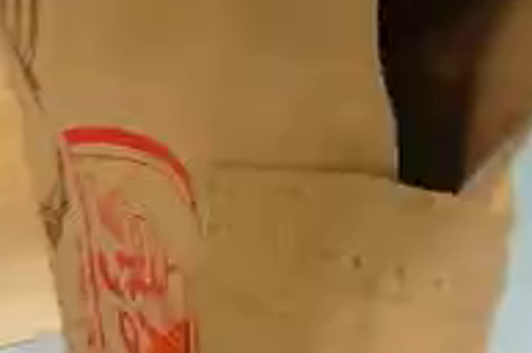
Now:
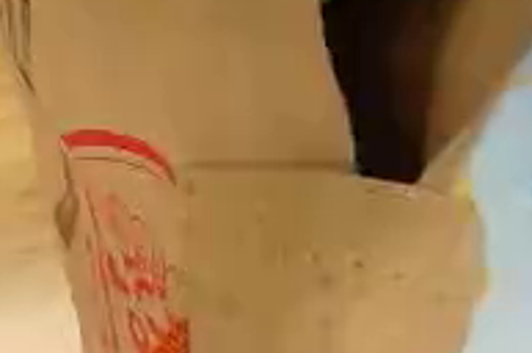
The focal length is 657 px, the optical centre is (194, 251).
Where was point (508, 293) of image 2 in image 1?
[517, 270]
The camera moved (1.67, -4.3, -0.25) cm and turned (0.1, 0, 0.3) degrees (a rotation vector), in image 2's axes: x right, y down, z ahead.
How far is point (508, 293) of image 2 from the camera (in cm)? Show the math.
Match in image 1: (517, 270)
Lens distortion: small
Corrected for the turn = (517, 270) rotated by (-0.1, 0, -0.3) degrees = (517, 269)
Disparity in y = 269 - 293 = -24 px
Pixels from centre = 269 - 251 = 18 px
Depth = (focal length · move down - pixels from centre · move ahead) / disparity = (657 · (-4.3) - 18 · (-0.25)) / (-24) = (-2825.1 - (-4.5)) / (-24) = -2820.6 / (-24) = 117.5 cm
